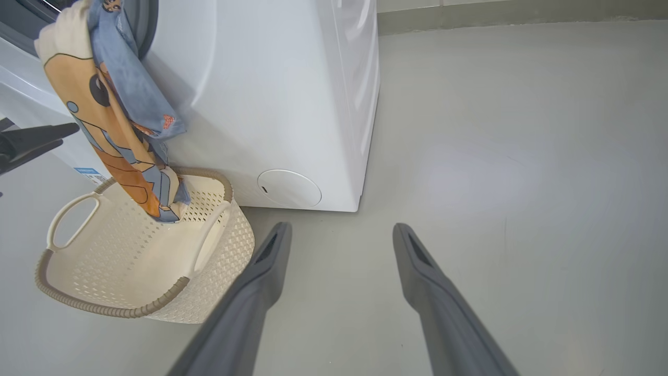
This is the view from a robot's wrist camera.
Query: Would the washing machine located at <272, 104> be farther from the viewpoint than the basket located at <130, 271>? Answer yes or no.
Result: No
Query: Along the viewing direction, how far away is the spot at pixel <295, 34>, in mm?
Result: 221 mm
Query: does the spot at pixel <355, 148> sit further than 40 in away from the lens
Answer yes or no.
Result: No
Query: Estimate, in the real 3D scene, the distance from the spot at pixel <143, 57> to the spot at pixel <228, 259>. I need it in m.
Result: 0.274 m
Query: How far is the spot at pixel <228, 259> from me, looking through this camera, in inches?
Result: 14.5 in
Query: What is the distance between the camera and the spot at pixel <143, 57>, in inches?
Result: 11.3 in
